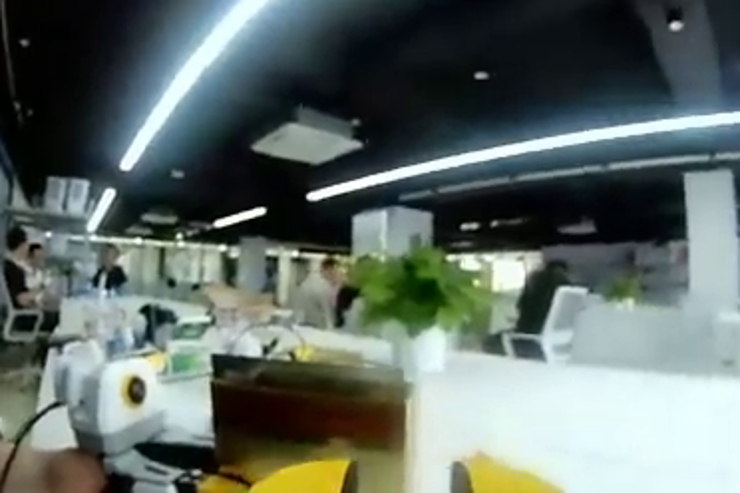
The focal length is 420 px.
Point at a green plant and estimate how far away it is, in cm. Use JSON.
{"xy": [420, 291], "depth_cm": 98.2}
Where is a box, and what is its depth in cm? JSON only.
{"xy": [279, 410], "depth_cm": 22.8}
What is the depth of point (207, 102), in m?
3.434
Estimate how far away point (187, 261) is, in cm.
500.3
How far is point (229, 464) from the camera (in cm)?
23.7
